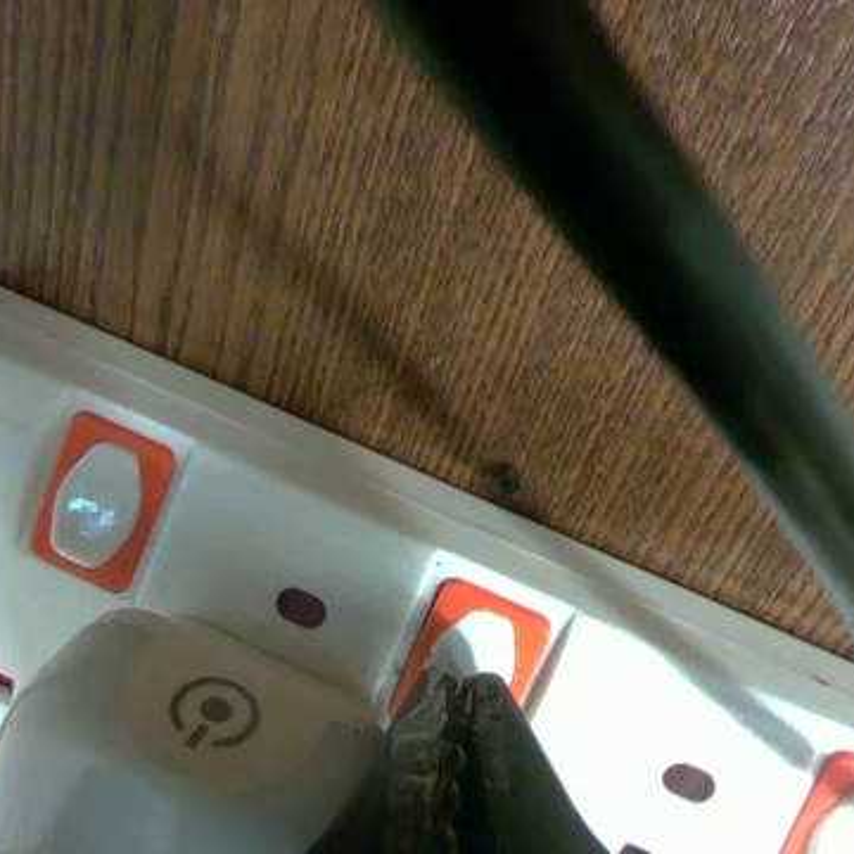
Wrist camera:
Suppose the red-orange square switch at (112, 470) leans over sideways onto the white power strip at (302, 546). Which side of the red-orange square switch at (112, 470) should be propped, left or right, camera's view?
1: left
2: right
2
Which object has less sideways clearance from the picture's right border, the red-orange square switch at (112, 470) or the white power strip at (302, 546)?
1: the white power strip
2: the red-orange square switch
1
